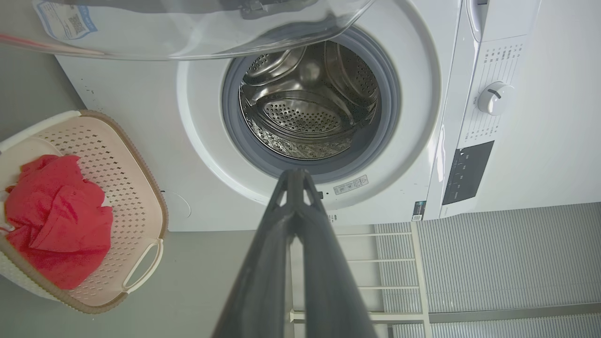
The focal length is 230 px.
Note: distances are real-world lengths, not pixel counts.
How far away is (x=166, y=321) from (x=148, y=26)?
775 millimetres

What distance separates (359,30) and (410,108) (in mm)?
168

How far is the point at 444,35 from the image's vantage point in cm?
35.0

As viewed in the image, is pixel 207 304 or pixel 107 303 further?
pixel 207 304

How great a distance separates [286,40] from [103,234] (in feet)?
1.666

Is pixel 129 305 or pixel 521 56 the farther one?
pixel 129 305

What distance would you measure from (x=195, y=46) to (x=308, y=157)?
329 millimetres

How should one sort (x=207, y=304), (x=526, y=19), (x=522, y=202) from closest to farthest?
(x=526, y=19) < (x=522, y=202) < (x=207, y=304)

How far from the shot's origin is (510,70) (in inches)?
14.93

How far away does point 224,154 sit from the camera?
520 millimetres

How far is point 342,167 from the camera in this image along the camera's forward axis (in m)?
0.521

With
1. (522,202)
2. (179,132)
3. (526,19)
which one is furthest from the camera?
(522,202)

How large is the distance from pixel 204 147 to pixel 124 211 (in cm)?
23.0

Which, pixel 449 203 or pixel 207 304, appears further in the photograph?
pixel 207 304

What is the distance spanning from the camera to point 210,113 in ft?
1.545

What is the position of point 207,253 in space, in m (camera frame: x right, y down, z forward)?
(-0.362, 0.362, 0.915)

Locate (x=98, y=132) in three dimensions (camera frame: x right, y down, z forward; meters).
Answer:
(-0.365, -0.056, 0.411)

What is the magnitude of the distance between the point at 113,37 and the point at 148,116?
14.9cm

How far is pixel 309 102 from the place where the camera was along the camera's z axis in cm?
83.3

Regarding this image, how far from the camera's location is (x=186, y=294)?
76.9 centimetres

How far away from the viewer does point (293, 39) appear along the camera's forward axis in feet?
1.253

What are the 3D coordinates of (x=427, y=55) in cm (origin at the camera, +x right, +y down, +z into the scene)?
(21.4, -17.9, 37.3)

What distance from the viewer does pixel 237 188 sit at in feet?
1.840
